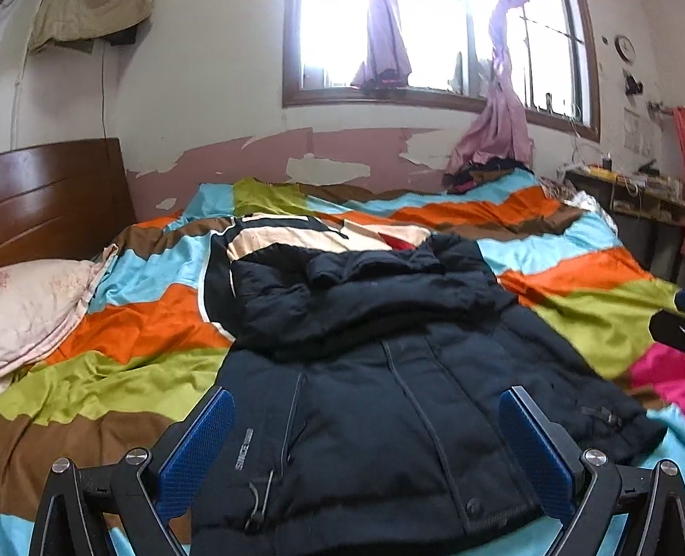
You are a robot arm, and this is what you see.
I wonder if the point at (444,83) is further away from the camera than the point at (430,490).
(A) No
(B) Yes
-> (B) Yes
What depth would a depth sensor at the camera report for the point at (353,199)?
(A) 1198 millimeters
(B) 2062 millimeters
(C) 3549 millimeters
(D) 6109 millimeters
-> (A) 1198 millimeters
Which one is deeper in the image, the point at (302,280) or the point at (389,539)?
(A) the point at (389,539)
(B) the point at (302,280)
-> (B) the point at (302,280)
In this photo, does the point at (362,356) lie less than 200 millimeters from the point the shot was taken from?
(A) Yes
(B) No
-> (B) No
distance from camera to the point at (479,289)?
(A) 161 millimeters
(B) 917 millimeters
(C) 514 millimeters
(D) 288 millimeters
-> (C) 514 millimeters
How far do you reckon the point at (302,280) is from the point at (362,356)?
(A) 216 millimeters
(B) 336 millimeters
-> (A) 216 millimeters
